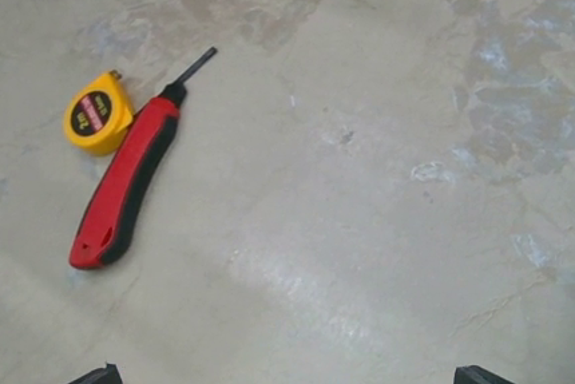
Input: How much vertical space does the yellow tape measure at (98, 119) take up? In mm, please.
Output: 21 millimetres
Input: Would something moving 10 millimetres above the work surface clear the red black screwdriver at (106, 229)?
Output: no
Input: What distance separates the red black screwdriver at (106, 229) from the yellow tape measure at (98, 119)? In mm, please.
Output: 94 millimetres
